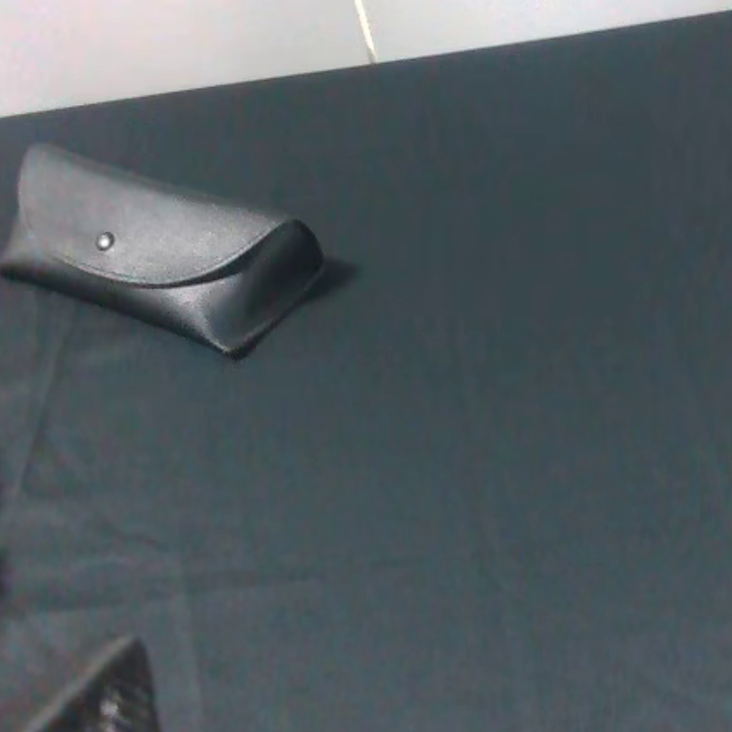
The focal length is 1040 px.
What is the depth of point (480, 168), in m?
0.566
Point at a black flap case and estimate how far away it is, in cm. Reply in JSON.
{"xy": [156, 246], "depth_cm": 48.5}
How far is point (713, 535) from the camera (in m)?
0.398
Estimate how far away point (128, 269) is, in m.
0.487
